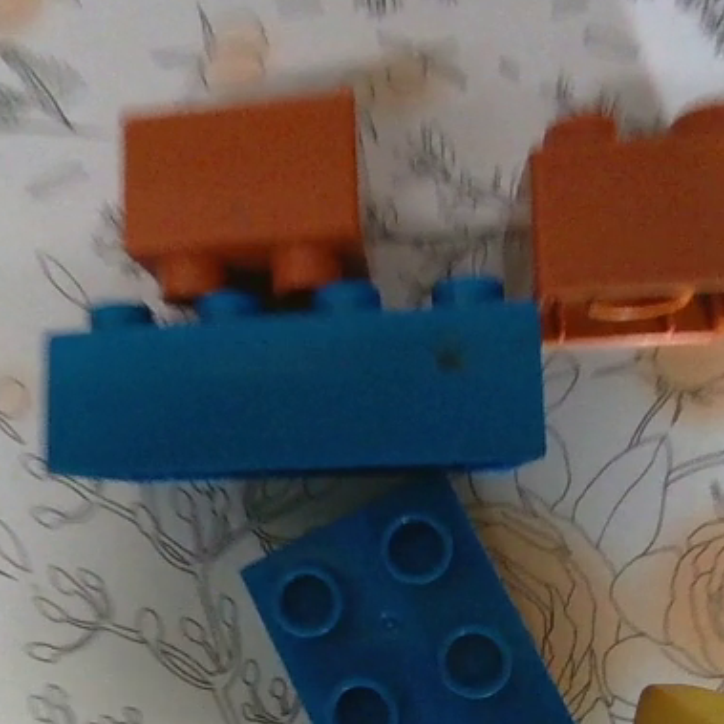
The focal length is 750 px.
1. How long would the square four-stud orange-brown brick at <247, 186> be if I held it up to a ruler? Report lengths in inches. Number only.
1.2
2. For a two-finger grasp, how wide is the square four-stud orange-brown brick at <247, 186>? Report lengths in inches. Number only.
0.8
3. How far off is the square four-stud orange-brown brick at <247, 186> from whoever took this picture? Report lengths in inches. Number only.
3.8
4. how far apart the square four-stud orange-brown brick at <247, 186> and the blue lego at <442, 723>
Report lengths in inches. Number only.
2.9
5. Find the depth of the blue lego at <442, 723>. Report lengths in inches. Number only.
3.8
